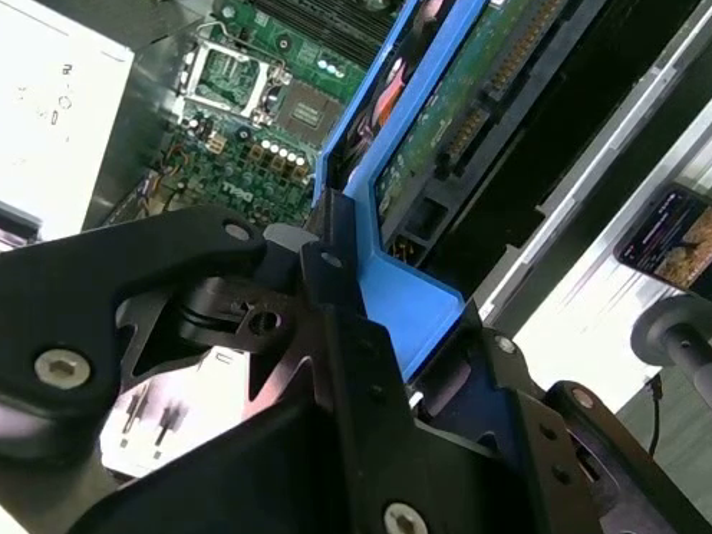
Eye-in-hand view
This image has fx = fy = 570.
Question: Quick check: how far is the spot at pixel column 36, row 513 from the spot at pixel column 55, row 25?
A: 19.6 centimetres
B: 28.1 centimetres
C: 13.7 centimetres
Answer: B

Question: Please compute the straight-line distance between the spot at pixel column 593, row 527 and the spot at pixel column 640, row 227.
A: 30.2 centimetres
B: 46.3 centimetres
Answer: B

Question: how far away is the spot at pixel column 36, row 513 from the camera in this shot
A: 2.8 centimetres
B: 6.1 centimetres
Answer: B

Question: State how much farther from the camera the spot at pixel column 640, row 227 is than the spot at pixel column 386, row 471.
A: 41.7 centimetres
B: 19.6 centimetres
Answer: A

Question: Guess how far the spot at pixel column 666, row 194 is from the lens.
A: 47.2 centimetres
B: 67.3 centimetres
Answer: A

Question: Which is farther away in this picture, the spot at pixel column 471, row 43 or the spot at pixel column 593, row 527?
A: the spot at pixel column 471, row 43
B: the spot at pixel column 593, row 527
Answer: A

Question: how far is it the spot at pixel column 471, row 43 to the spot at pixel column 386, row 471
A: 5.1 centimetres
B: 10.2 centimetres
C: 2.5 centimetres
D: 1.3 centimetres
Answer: B

